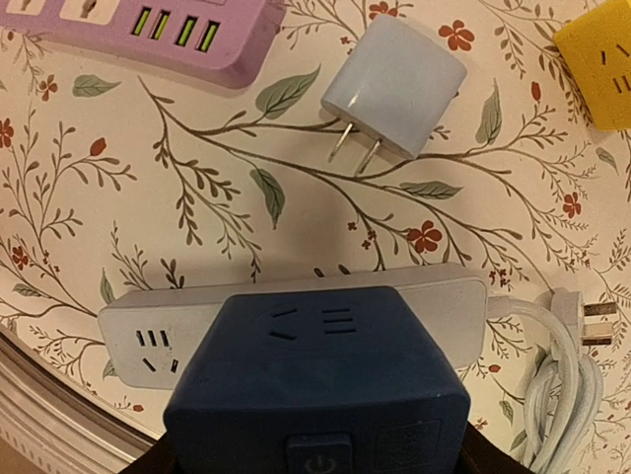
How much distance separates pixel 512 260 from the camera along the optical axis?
15.0cm

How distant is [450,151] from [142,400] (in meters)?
0.219

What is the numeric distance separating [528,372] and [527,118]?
146mm

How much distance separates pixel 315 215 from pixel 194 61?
0.081m

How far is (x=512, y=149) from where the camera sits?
5.45 inches

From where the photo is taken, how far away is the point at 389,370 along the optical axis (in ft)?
0.199

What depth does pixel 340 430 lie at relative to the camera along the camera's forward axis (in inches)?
2.09

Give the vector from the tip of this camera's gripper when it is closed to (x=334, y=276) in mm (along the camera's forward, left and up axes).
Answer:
(58, -7, 34)

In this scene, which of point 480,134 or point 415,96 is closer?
point 415,96

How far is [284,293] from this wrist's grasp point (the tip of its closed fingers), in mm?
38

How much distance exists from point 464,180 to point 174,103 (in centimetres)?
13.7

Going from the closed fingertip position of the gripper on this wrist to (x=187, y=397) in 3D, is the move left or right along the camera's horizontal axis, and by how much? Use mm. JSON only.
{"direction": "left", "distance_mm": 25}

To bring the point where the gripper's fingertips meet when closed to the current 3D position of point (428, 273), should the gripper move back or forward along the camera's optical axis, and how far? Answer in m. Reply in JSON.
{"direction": "forward", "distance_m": 0.043}

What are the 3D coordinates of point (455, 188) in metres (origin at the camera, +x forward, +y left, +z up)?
(0.143, -0.063, 0.021)

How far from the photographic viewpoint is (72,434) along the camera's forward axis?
0.183 meters

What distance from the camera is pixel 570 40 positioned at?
0.113 metres

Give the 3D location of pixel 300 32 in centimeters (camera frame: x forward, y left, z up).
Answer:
(12.9, 0.7, 8.8)

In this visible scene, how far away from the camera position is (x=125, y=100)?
0.135 metres

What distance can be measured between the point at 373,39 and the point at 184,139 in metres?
0.090

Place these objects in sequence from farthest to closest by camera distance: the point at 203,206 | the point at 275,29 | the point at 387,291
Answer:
the point at 203,206 > the point at 275,29 > the point at 387,291

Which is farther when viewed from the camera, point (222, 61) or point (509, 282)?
point (509, 282)

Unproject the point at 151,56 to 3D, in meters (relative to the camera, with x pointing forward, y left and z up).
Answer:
(0.108, 0.065, 0.070)

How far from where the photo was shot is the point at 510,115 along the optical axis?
0.135m

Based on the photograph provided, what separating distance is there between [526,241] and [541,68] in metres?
0.089

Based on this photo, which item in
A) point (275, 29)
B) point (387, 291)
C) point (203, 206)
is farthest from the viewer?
point (203, 206)

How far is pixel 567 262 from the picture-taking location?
0.150 meters
